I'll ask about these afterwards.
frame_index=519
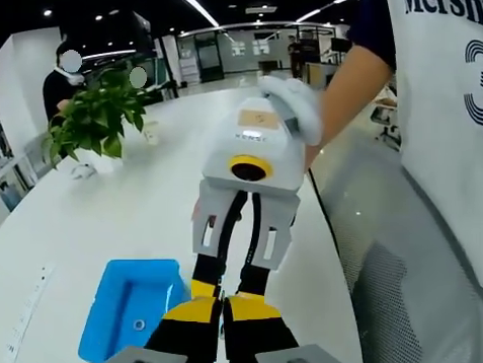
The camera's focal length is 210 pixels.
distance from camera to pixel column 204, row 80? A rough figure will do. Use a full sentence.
Pixel column 204, row 80 has a depth from the camera of 5838 mm.

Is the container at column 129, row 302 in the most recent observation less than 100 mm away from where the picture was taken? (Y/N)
N.

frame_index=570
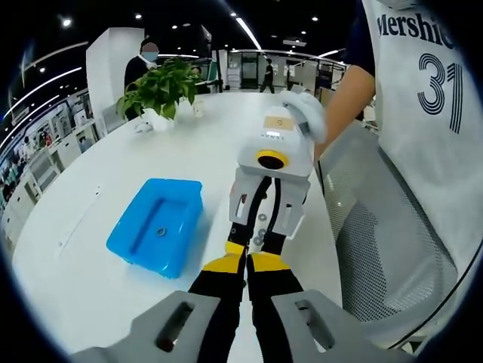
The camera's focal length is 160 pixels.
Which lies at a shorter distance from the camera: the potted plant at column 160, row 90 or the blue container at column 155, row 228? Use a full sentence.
Looking at the potted plant at column 160, row 90 and the blue container at column 155, row 228, the camera sits closer to the blue container.

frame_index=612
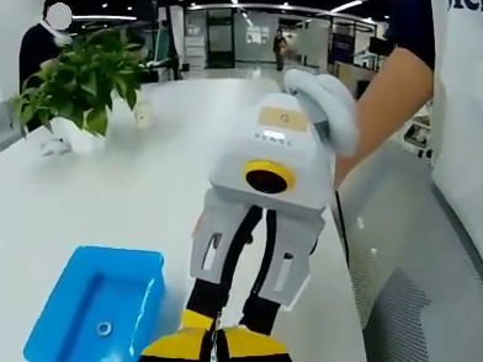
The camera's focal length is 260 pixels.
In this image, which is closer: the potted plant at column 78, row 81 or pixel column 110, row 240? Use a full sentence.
In the comparison between the potted plant at column 78, row 81 and pixel column 110, row 240, the closer to the camera is pixel column 110, row 240.

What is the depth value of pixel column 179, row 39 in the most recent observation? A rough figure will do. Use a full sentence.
The camera sees pixel column 179, row 39 in the most recent observation at a depth of 5730 mm.

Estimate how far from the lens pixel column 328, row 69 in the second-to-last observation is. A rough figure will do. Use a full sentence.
The camera is separated from pixel column 328, row 69 in the second-to-last observation by 4360 mm.

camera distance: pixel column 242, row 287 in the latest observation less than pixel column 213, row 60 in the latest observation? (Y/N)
Y.

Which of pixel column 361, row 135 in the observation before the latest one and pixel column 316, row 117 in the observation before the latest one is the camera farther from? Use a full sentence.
Of pixel column 361, row 135 in the observation before the latest one and pixel column 316, row 117 in the observation before the latest one, the one with the larger depth is pixel column 361, row 135 in the observation before the latest one.

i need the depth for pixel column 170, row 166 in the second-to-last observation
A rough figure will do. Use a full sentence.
From where the picture was taken, pixel column 170, row 166 in the second-to-last observation is about 409 mm away.

